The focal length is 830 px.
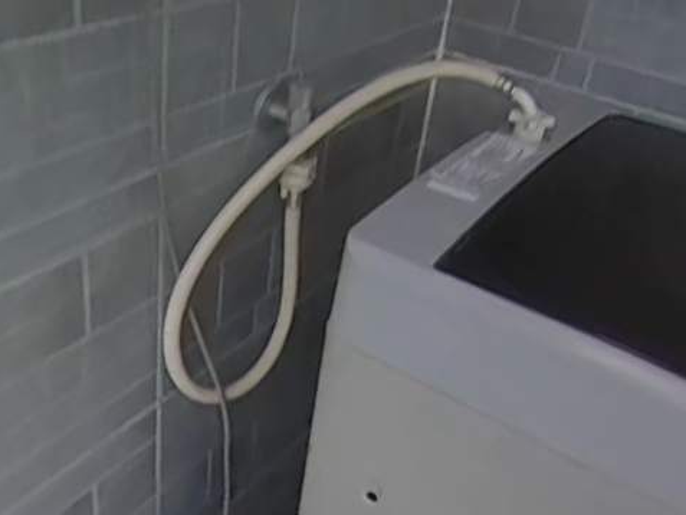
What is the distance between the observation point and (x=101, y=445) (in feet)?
2.874

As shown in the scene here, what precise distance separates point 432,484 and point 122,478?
414mm

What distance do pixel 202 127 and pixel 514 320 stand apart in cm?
38.3

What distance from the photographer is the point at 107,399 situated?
0.850m

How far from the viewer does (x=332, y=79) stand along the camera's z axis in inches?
43.22

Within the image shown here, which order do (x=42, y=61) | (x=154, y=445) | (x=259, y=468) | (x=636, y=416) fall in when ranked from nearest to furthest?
(x=636, y=416), (x=42, y=61), (x=154, y=445), (x=259, y=468)

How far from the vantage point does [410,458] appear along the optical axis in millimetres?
697

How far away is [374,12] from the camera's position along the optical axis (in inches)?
42.58

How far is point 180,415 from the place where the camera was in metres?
1.030

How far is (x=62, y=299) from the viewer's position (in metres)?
0.730

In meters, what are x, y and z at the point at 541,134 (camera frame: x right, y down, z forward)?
(0.199, -0.124, 0.837)

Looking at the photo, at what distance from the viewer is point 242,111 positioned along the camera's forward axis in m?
0.849

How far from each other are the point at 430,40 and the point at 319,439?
670 mm

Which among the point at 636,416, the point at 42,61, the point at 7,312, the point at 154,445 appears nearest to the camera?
the point at 636,416

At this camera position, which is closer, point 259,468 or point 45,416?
point 45,416

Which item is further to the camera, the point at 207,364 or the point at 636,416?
the point at 207,364

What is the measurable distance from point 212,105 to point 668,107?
1.876 feet

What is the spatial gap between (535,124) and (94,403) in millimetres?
528

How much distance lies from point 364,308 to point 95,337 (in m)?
0.296

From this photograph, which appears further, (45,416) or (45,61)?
(45,416)

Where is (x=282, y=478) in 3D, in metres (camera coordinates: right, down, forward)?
(-0.092, 0.336, 1.254)

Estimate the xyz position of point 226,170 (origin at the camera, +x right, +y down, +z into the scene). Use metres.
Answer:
(-0.122, -0.091, 0.858)

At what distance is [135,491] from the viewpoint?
0.985 meters
